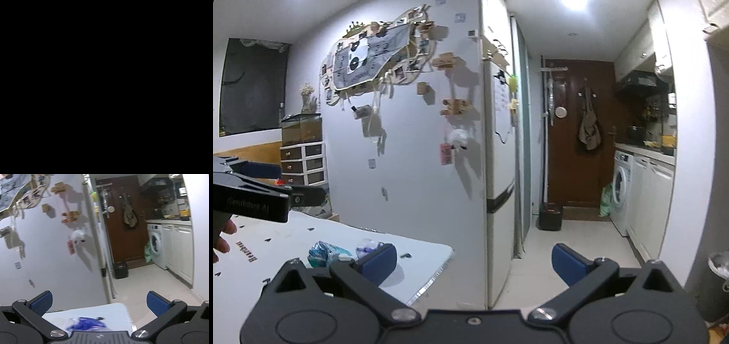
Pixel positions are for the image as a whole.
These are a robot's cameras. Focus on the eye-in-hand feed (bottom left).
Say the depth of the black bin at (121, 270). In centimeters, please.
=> approximately 251.7 cm
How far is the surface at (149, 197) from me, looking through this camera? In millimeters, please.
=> approximately 2888 mm
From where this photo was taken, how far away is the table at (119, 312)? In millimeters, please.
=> approximately 478 mm
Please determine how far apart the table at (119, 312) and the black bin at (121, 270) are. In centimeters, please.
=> approximately 205.4 cm
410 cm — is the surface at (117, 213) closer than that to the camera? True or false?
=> true
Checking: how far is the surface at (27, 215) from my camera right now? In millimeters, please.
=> approximately 923 mm
